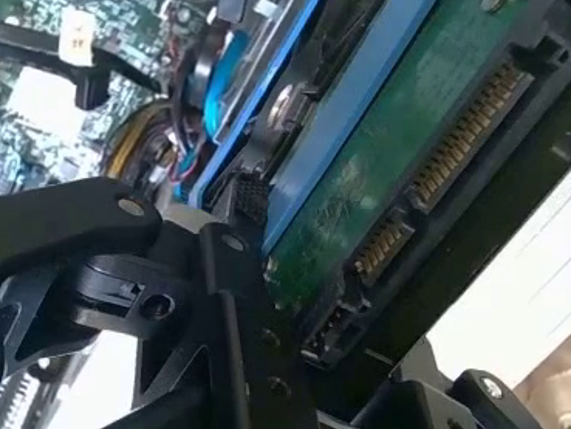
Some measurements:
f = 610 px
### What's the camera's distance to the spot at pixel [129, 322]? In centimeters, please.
I'd say 10.2 cm.

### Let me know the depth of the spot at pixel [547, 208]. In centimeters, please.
Close to 46.2 cm.

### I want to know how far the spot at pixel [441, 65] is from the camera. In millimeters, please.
Depth: 106 mm.

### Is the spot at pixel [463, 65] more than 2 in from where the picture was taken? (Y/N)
Y

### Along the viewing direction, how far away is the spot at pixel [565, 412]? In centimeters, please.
Somewhere near 60.7 cm.

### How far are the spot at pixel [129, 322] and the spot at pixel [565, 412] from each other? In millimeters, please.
The distance is about 619 mm.

